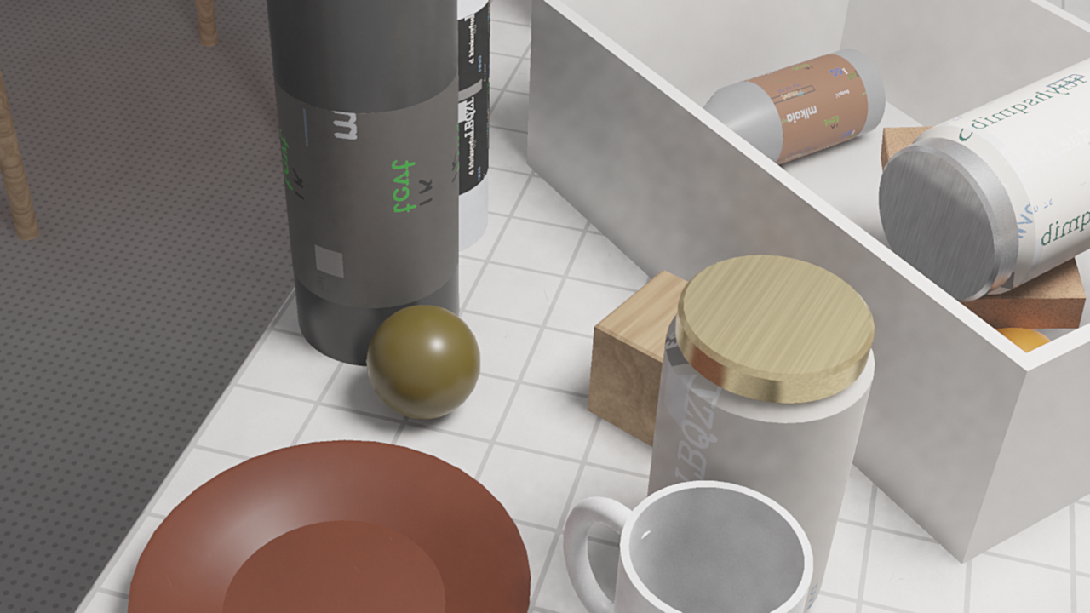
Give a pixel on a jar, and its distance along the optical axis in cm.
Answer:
(995,189), 61.9 cm

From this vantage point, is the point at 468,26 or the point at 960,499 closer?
the point at 960,499

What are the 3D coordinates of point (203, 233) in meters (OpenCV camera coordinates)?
(-0.447, -0.095, 1.848)

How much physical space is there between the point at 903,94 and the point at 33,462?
3.368ft

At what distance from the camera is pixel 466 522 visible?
64.1cm

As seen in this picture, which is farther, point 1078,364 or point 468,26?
point 468,26

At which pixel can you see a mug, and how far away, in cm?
(694, 552), 56.6 cm

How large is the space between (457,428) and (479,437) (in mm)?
13

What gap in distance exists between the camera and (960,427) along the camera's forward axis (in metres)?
0.620

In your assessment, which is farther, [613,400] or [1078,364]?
[613,400]

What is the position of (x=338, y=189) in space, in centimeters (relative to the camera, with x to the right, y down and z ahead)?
(-9.8, -5.6, 67.0)

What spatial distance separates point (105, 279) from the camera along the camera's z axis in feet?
5.797

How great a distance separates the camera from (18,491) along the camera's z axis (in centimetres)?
148.8

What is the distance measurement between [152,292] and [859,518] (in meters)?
1.260

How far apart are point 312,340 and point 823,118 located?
13.62 inches

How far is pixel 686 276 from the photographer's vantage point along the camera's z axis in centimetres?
77.3

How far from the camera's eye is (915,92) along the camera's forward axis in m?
0.936

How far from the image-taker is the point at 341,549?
0.639 meters

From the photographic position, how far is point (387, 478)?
0.661 metres
